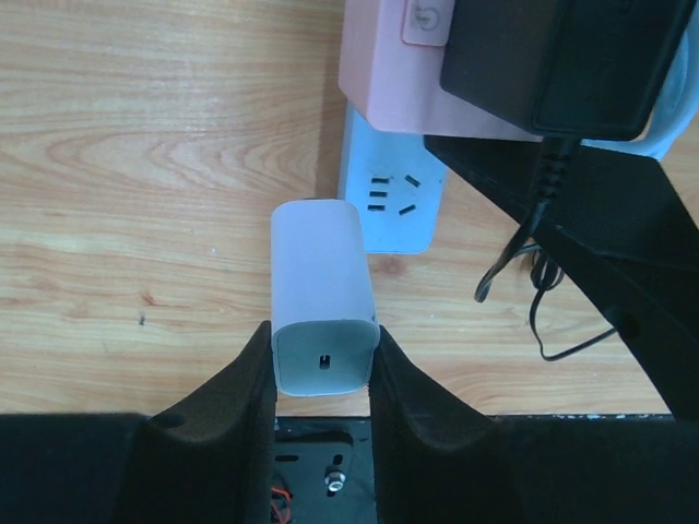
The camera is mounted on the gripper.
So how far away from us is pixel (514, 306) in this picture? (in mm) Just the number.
288
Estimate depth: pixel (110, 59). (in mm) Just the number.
189
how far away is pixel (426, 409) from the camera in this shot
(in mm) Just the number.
78
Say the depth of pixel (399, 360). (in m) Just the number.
0.106
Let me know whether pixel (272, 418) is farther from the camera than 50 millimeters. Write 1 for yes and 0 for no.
1
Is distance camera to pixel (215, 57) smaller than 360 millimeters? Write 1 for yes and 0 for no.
1
